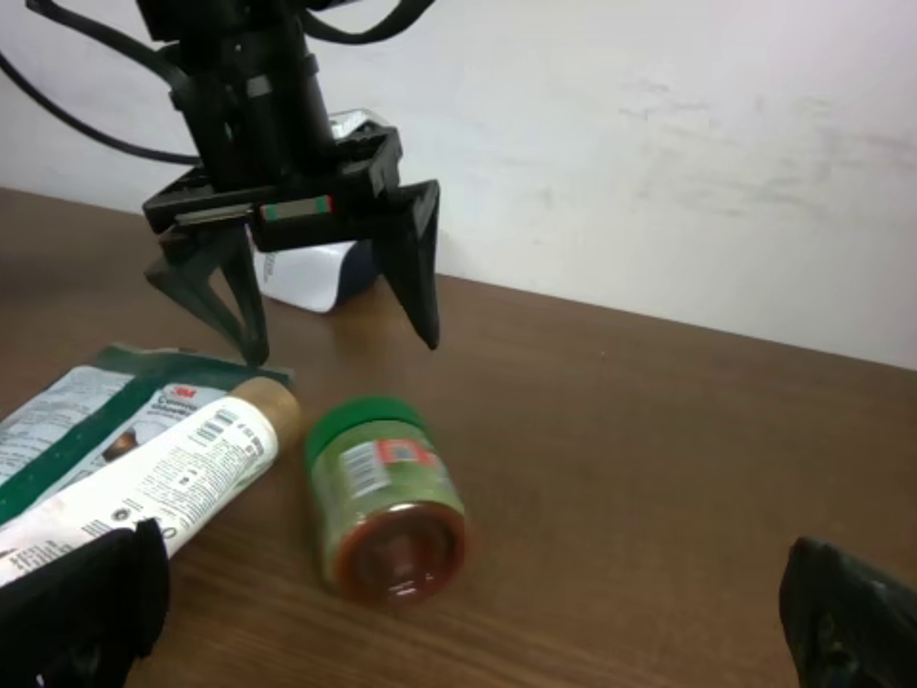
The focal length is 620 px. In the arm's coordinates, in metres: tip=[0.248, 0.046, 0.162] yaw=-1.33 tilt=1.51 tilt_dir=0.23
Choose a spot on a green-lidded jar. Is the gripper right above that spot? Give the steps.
Green-lidded jar: at (394, 526)
Going straight down, the gripper lands: below the picture
Offset right in the picture ≈ -0.017 m
Offset up in the picture ≈ 0.128 m
Picture right, in the arm's axes = (cos(yaw), sin(yaw)) = (cos(-1.33), sin(-1.33)) = (0.238, -0.971)
Picture up, in the arm's axes = (-sin(yaw), cos(yaw)) = (0.971, 0.238)
Move = offset right * picture right + offset up * picture up = -0.017 * (0.238, -0.971) + 0.128 * (0.971, 0.238) = (0.120, 0.047) m
Goal = tip + move = (0.248, 0.046) + (0.120, 0.047) = (0.368, 0.093) m
Distance to move = sqrt(0.120^2 + 0.047^2) = 0.129 m
Lined up (within 0.02 m)? 0.129 >= 0.02, so no
